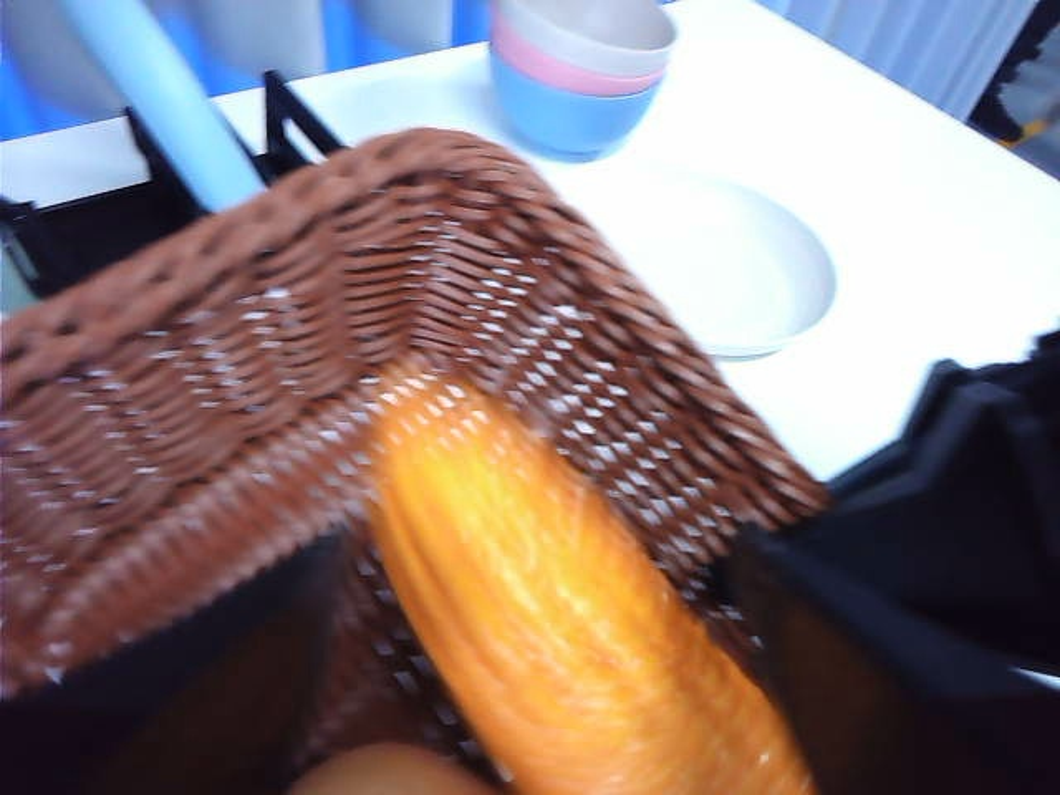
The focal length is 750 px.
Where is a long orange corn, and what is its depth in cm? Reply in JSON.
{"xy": [568, 650], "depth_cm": 20.5}
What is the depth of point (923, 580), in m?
0.17
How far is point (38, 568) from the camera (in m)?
0.21
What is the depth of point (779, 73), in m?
0.83
